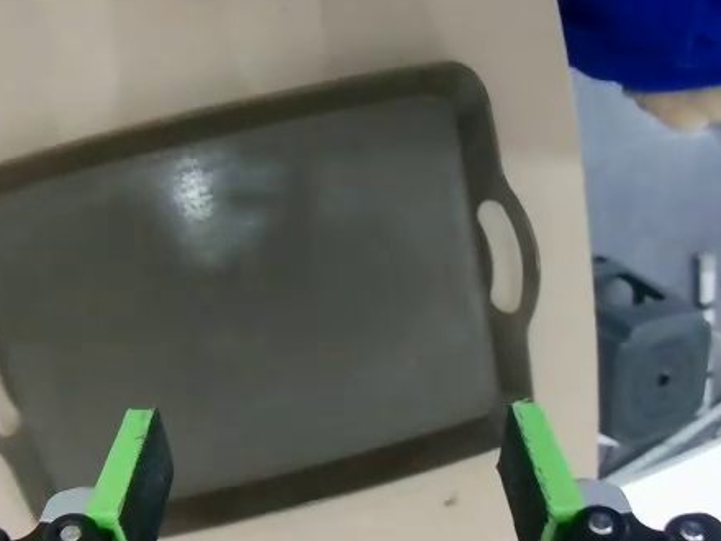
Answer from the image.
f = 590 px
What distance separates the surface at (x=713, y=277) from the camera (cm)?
about 154.9 cm
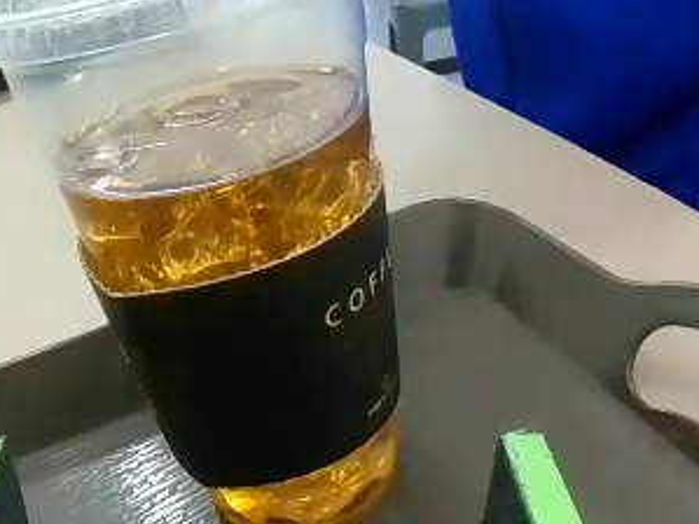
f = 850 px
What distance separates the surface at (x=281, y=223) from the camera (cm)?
about 16.2 cm
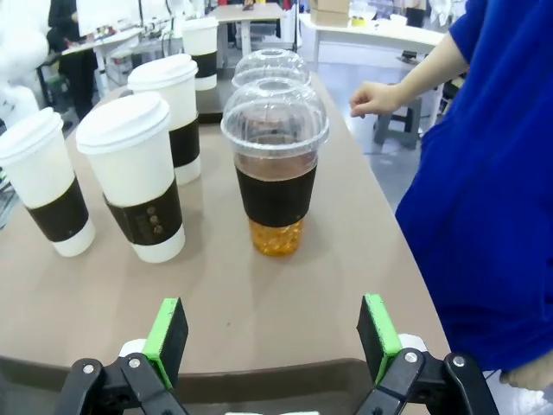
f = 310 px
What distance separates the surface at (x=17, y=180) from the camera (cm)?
about 23.6 cm
